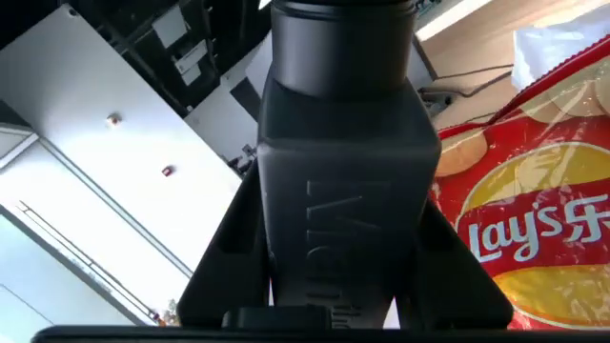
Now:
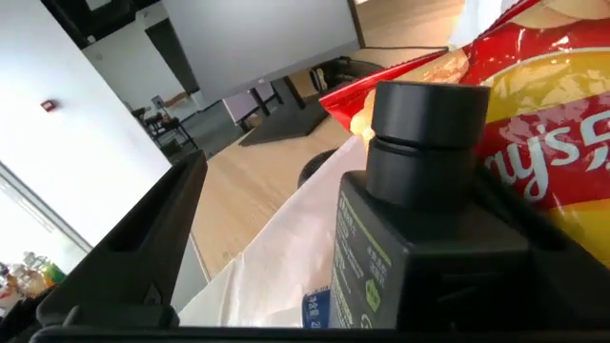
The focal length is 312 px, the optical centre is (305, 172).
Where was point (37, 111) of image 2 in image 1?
[158, 177]
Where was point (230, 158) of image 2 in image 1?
hidden
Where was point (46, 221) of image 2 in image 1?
[173, 268]
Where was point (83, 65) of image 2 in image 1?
[187, 132]
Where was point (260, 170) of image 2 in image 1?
hidden
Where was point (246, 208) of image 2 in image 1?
hidden
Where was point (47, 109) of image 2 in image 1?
[166, 174]
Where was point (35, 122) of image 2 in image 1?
[158, 186]
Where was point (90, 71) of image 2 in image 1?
[192, 137]
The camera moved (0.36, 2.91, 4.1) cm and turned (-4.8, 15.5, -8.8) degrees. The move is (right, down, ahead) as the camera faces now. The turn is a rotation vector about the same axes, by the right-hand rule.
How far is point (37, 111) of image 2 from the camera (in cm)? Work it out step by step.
Same point in image 1: (158, 177)
Lens distortion: small
Corrected for the turn = (158, 177) rotated by (4.8, -15.5, 8.8) degrees = (39, 115)
Disparity in y = 115 - 111 = 4 px, too small to triangulate
Depth ~ 229.6 cm
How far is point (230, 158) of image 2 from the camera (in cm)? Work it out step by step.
Same point in image 1: hidden, so can't triangulate
Depth ~ 67.9 cm
